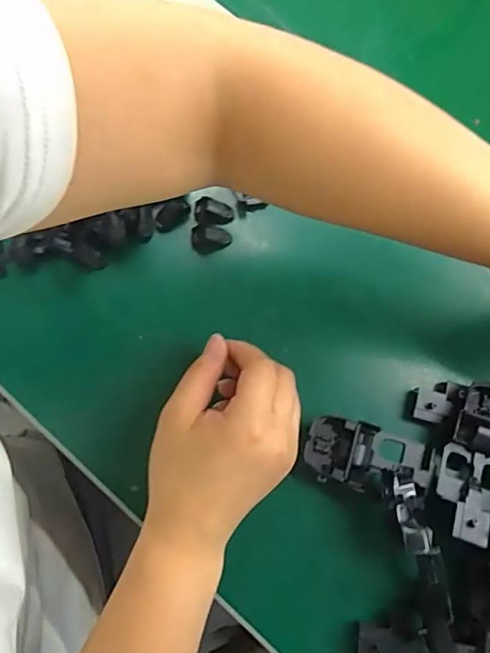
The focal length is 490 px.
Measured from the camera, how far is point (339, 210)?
0.820 ft

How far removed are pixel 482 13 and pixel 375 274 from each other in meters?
0.781

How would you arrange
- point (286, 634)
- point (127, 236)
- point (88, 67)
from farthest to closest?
point (127, 236), point (286, 634), point (88, 67)

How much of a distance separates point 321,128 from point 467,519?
0.238 meters

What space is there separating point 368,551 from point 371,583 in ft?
0.061

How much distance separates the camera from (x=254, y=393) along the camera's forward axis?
10.75 inches

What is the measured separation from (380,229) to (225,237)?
0.443ft

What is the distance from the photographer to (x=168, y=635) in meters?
0.275

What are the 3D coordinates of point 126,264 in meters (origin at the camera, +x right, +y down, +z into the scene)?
(-0.087, -0.047, 0.370)

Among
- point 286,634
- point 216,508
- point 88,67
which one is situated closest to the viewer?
point 88,67

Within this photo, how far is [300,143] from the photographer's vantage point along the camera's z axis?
0.690 ft

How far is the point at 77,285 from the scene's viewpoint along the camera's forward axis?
367mm

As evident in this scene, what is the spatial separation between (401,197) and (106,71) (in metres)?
0.141

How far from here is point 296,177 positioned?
232 mm

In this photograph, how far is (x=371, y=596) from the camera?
0.306 m

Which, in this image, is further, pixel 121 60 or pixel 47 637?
pixel 47 637

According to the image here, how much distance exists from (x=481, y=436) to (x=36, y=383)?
0.328m

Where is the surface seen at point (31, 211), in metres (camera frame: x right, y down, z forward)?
(-0.082, -0.045, 0.196)

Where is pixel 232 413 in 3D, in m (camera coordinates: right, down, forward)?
(-0.006, 0.047, 0.271)

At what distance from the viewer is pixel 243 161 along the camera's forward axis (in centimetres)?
22.1

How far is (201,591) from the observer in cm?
28.4

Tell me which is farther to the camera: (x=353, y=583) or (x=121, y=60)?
(x=353, y=583)

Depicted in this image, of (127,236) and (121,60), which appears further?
(127,236)
